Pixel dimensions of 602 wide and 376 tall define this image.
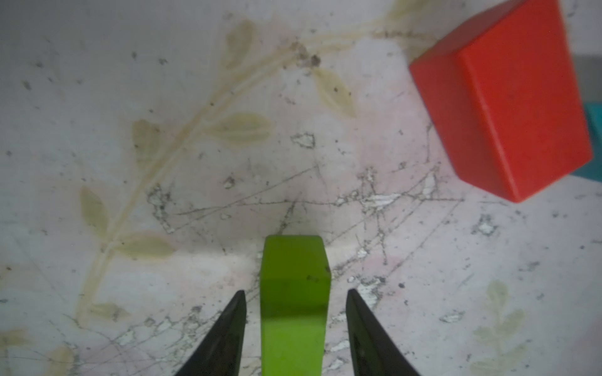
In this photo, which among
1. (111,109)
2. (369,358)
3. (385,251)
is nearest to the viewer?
(369,358)

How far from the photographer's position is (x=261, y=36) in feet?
0.28

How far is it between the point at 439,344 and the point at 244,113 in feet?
0.61

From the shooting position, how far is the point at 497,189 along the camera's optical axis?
0.08 metres

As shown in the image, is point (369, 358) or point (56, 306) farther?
point (56, 306)

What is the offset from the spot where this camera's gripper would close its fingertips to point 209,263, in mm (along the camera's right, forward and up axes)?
(-48, 20, 10)

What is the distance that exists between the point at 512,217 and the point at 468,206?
28 millimetres

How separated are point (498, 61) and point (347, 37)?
5.1 centimetres

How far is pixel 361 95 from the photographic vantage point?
0.09 meters

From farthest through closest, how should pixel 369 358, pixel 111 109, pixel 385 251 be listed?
1. pixel 385 251
2. pixel 111 109
3. pixel 369 358

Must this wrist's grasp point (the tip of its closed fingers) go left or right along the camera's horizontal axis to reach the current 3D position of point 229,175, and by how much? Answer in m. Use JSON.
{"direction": "left", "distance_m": 0.033}

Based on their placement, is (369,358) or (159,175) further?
(159,175)

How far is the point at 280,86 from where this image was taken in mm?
90

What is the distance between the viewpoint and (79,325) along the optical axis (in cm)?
12.5

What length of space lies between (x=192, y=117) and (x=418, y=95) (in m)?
0.10

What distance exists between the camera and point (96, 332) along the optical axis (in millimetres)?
127

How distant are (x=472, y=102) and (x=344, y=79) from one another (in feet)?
0.15

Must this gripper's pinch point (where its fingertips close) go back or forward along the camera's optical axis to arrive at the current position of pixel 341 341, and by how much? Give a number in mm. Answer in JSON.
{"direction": "forward", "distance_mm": 44}

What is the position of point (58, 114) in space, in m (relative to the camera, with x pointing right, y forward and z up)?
(-0.101, 0.089, 0.028)

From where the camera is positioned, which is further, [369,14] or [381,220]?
[381,220]

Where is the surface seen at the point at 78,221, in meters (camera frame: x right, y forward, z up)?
(-0.108, 0.104, -0.017)

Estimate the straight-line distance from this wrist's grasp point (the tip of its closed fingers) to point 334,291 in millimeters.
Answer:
39

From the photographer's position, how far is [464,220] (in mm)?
115

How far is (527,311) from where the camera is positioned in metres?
0.14

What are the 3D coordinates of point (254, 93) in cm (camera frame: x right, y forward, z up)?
(-1.8, 9.1, 3.6)

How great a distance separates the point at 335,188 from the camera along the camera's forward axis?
0.347 feet

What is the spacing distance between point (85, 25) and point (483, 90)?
0.14 meters
